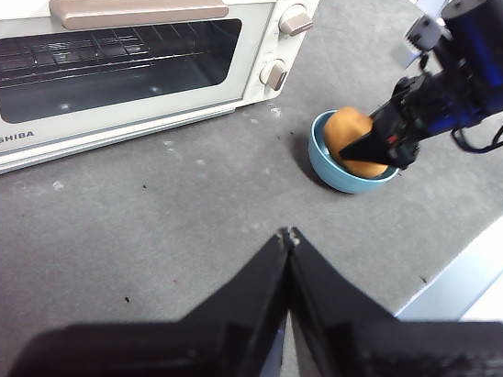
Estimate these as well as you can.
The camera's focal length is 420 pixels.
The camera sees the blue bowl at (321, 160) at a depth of 0.49 m.
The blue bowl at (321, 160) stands 0.05 m high.
